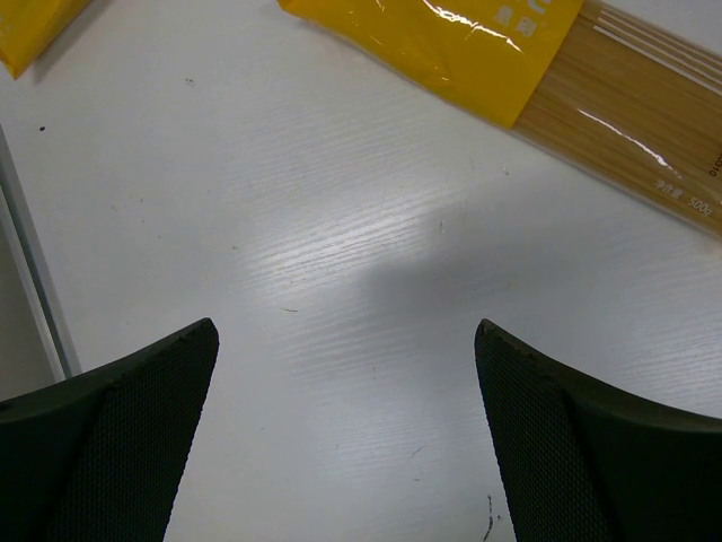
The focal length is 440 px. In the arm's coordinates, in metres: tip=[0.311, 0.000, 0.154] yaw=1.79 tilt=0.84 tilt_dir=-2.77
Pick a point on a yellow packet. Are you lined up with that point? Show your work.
Yellow packet: pixel (31, 23)
Spot straight below the gripper: (388, 289)
Gap right in the image ≈ -0.236 m
Gap up in the image ≈ 0.174 m
Image right, in the arm's axes = (cos(yaw), sin(yaw)) = (cos(1.79), sin(1.79)) = (-0.217, 0.976)
Image up, in the arm's axes = (-sin(yaw), cos(yaw)) = (-0.976, -0.217)
Move = gap right · image right + gap up · image up = -0.236 · (-0.217, 0.976) + 0.174 · (-0.976, -0.217) = (-0.119, -0.268) m
Target = tip + move = (0.311, 0.000) + (-0.119, -0.268) = (0.192, -0.268) m
Length of the move = √((-0.119)² + (-0.268)²) = 0.293 m
Lined up (within 0.02 m)? 0.293 ≥ 0.02, so no
